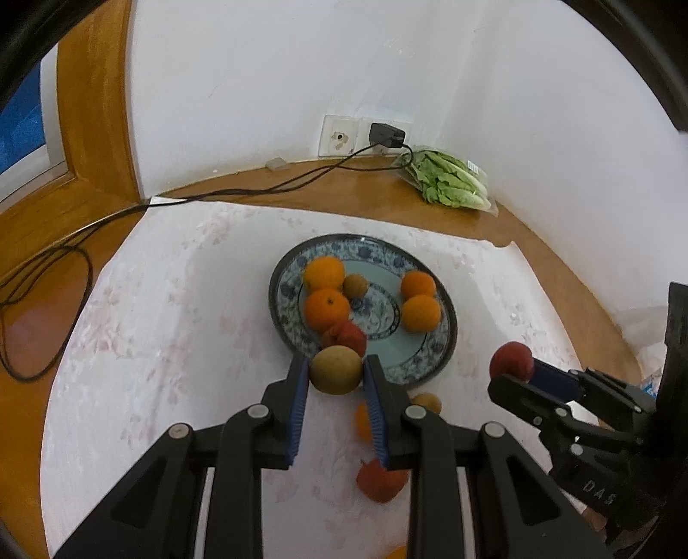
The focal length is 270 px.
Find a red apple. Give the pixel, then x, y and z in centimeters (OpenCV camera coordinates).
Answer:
[348, 336], at (1.0, 2.9, 18.0)

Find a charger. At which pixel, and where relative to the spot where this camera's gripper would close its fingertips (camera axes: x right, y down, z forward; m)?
[387, 135], offset (0.108, -0.353, 0.324)

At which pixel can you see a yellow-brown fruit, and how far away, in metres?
(336, 369), 0.113 metres

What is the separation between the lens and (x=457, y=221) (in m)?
0.425

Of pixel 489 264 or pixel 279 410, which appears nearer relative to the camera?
pixel 279 410

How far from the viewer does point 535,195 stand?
490 millimetres

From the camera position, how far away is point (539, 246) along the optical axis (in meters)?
0.482

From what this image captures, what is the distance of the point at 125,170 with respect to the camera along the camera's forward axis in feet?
0.812

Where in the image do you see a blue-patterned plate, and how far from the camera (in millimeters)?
[423, 366], 205 millimeters

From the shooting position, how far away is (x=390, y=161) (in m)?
0.543

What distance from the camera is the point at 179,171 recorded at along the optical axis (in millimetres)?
322

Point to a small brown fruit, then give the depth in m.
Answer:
(354, 286), 0.232 m

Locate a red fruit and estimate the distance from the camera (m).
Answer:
(380, 481), 0.127 m

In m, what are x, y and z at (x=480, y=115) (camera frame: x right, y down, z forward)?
(0.393, -0.481, 0.508)

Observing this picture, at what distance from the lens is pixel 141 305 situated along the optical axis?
0.635 ft

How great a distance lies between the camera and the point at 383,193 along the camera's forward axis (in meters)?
0.427

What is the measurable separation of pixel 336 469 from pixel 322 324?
0.353ft

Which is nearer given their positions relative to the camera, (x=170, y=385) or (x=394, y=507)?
(x=394, y=507)

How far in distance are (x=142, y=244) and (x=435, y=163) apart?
0.513m

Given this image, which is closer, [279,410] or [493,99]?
[279,410]

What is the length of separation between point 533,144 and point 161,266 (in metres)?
0.782

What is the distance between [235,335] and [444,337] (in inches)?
7.19

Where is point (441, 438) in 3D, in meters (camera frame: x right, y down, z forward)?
(0.032, 0.042, 0.065)
